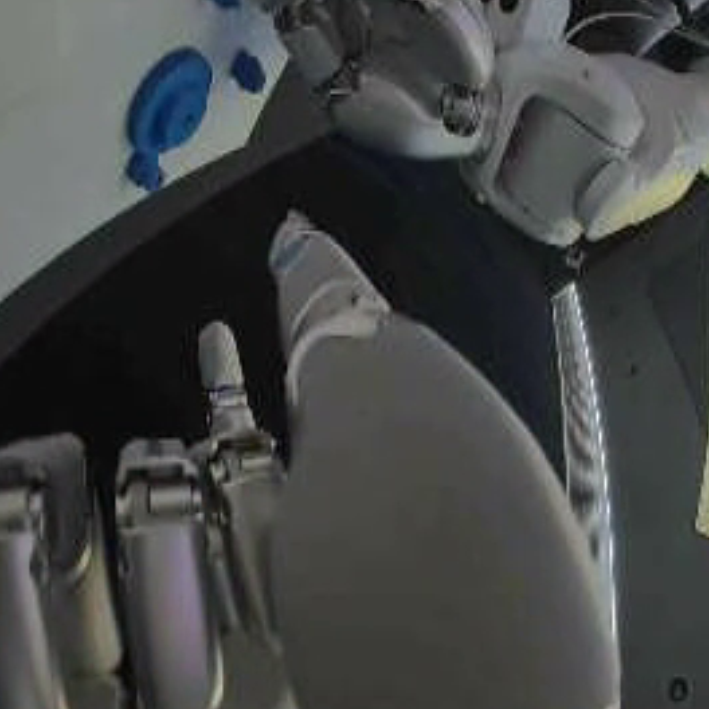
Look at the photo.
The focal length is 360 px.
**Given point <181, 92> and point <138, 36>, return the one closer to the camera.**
point <138, 36>

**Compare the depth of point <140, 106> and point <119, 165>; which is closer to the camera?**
point <140, 106>

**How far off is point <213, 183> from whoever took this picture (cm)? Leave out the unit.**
37.9

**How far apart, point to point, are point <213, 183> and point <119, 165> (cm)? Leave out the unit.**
19.8

